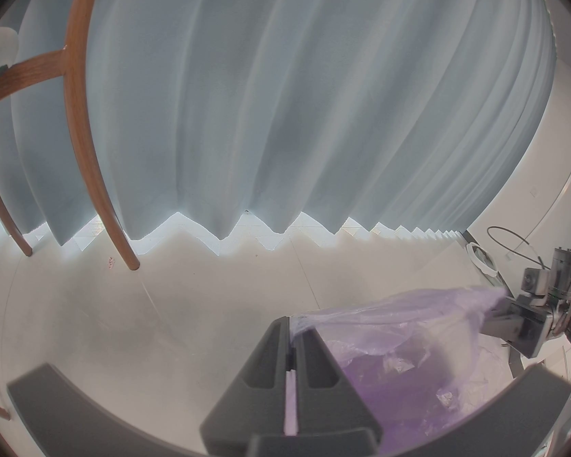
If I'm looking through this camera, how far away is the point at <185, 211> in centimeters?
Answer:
~40.6 centimeters
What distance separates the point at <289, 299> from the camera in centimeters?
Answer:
~39.8 centimeters
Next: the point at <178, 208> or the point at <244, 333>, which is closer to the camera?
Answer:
The point at <244, 333>
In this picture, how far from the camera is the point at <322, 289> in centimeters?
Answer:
~44.6 centimeters
